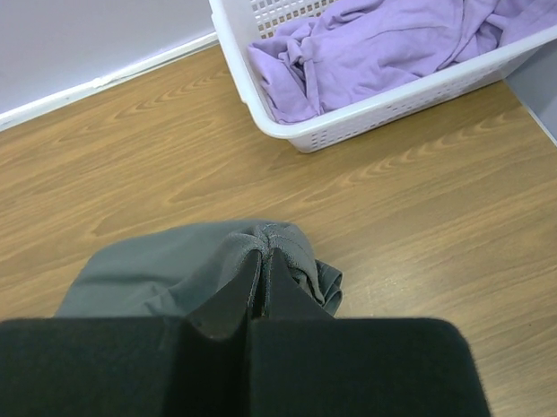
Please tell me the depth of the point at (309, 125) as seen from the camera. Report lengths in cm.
That's 32.8 cm.

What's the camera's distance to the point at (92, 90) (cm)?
Roughly 55.2 cm.

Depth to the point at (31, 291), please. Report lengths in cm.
The depth is 43.3 cm.

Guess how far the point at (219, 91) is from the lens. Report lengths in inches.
Maybe 19.8 in.

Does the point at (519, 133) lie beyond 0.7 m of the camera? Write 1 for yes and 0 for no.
0

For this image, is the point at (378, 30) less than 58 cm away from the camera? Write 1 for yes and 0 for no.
1

